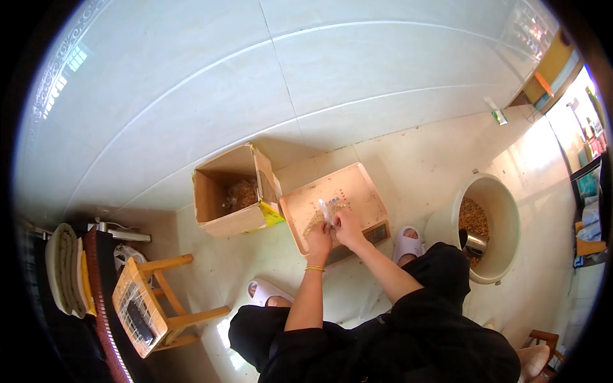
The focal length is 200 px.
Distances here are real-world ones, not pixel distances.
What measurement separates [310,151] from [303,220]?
322 millimetres

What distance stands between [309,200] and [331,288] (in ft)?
1.16

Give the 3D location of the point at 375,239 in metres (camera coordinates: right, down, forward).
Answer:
(0.262, 0.177, 0.780)

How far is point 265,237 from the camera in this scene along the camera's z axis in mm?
791

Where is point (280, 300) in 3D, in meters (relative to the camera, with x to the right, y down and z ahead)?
(-0.120, 0.383, 0.649)

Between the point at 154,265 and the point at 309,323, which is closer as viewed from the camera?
the point at 309,323

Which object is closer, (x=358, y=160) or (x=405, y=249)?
(x=405, y=249)

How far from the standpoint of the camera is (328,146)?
2.676ft

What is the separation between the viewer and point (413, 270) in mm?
378

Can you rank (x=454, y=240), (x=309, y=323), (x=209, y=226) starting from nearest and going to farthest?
1. (x=309, y=323)
2. (x=454, y=240)
3. (x=209, y=226)

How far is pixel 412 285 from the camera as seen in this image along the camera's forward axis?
1.100 ft

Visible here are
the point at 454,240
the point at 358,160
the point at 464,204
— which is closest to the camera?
the point at 454,240

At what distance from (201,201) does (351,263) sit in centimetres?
58.0

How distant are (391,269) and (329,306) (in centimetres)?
43.9

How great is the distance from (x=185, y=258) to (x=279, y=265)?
465 millimetres

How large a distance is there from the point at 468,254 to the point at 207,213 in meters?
0.91

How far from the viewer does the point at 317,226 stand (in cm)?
54.5

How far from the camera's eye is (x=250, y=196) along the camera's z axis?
751 mm

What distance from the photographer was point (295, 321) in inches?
13.87

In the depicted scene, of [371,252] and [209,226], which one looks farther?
[209,226]

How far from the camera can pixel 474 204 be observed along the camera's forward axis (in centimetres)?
58.0

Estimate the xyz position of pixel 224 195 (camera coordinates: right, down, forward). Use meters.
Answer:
(-0.354, -0.006, 0.736)

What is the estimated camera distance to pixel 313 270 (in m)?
0.45
